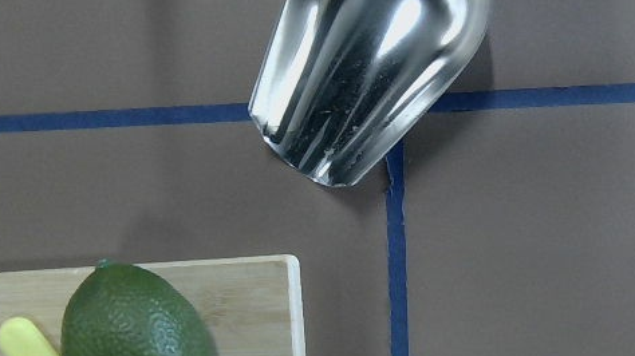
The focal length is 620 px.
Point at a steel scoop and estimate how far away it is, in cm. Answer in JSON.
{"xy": [382, 20], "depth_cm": 31.4}
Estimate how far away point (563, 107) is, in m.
0.330
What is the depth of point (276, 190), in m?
0.345
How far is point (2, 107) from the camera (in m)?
0.361
